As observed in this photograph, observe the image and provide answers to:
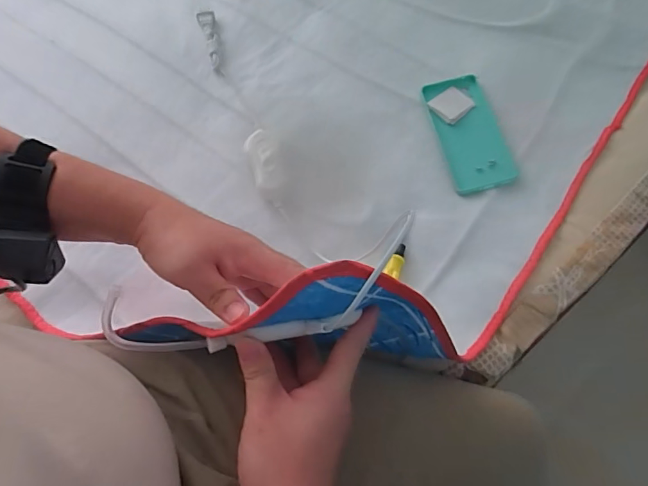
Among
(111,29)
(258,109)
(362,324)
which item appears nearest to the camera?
(362,324)

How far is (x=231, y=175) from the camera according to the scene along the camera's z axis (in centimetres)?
55.2

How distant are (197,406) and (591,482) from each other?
73.0 centimetres

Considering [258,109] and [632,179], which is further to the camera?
[258,109]

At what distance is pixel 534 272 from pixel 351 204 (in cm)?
20.8

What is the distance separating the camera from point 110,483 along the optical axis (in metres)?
0.23

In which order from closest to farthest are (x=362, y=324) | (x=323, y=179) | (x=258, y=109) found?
(x=362, y=324) → (x=323, y=179) → (x=258, y=109)

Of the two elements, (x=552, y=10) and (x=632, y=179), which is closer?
(x=632, y=179)

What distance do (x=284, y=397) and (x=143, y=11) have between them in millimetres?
632

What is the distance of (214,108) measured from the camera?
597mm

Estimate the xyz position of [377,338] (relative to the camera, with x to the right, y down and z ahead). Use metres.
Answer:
(0.049, 0.087, 0.411)

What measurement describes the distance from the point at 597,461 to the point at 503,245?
516 mm

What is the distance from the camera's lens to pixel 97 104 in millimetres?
600

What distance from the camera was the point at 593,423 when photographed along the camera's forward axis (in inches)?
29.80

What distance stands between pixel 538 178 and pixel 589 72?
0.574ft

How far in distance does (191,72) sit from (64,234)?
35.5 centimetres

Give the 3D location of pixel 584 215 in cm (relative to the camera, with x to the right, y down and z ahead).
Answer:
(28.7, -3.0, 49.8)

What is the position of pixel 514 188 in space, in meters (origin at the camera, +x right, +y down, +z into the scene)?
(0.222, -0.063, 0.526)

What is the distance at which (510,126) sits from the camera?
22.44 inches

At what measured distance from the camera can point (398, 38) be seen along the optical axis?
2.033 ft

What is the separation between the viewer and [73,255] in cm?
49.8

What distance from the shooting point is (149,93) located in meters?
0.60
